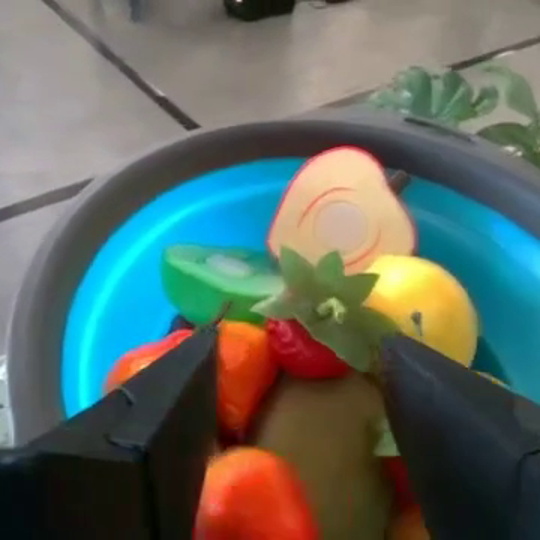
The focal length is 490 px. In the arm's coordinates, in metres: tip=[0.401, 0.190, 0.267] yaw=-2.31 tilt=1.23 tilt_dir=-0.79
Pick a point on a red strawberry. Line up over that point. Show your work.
Red strawberry: at (296, 345)
Going straight down, the gripper lands at: (269, 454)
Error right in the picture ≈ 0.006 m
Error up in the picture ≈ 0.026 m
Picture right, in the arm's axes = (cos(yaw), sin(yaw)) = (cos(-2.31), sin(-2.31)) = (-0.674, -0.739)
Picture up, in the arm's axes = (-sin(yaw), cos(yaw)) = (0.739, -0.674)
Move = error right × picture right + error up × picture up = 0.006 × (-0.674, -0.739) + 0.026 × (0.739, -0.674) = (0.015, -0.022) m
Goal = tip + move = (0.401, 0.190) + (0.015, -0.022) = (0.416, 0.168) m
Length of the move = √(0.015² + (-0.022)²) = 0.027 m
Already lined up (within 0.02 m)? 0.027 ≥ 0.02, so no
